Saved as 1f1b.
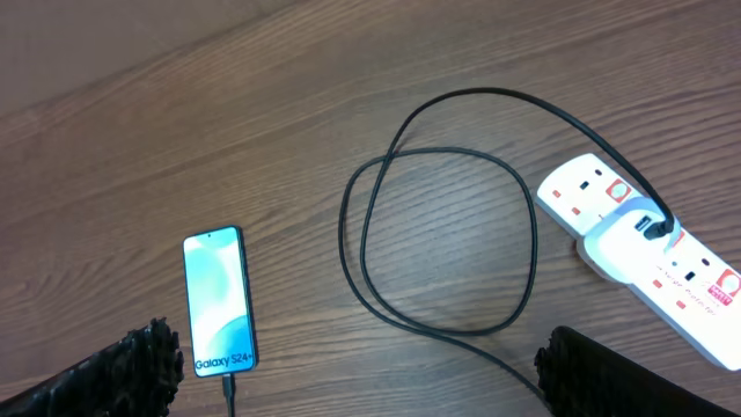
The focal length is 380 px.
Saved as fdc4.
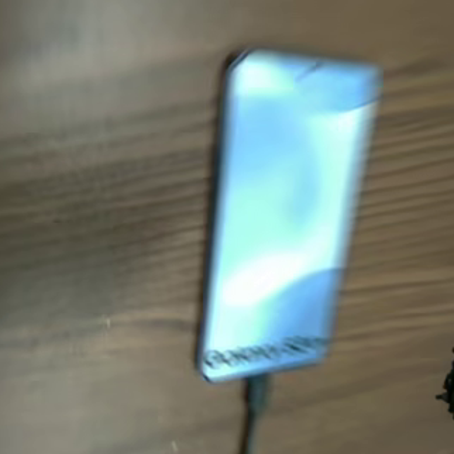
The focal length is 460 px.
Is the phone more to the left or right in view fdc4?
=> right
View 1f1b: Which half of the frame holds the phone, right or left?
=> left
